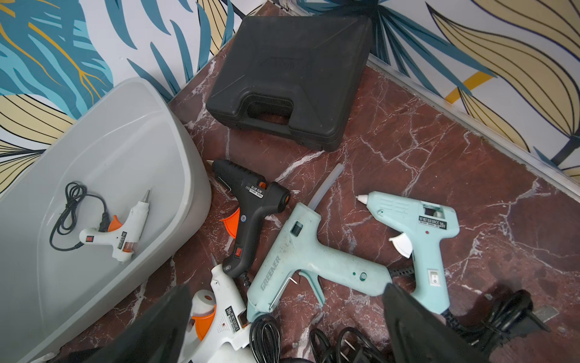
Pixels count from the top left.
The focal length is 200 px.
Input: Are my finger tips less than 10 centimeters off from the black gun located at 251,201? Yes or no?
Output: no
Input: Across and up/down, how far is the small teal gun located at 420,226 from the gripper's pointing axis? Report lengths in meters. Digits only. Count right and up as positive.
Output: [0.160, -0.067]
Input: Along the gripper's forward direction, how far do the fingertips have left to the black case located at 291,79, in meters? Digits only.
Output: 0.270
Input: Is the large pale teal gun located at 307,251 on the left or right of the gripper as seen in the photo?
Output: right
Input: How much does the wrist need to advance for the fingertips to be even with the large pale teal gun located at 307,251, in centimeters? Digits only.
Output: 13.7
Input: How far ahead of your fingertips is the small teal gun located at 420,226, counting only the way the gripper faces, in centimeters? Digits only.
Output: 13.1
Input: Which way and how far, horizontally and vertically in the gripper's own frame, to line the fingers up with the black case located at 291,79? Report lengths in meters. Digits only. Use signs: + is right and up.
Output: [0.007, 0.076]
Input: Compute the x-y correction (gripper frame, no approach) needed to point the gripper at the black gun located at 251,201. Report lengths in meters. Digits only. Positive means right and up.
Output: [-0.054, -0.081]
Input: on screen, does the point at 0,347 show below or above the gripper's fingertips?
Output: below
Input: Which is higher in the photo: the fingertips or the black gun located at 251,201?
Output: the black gun located at 251,201
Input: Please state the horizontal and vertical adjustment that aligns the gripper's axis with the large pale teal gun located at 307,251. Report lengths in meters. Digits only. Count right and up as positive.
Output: [0.028, -0.111]
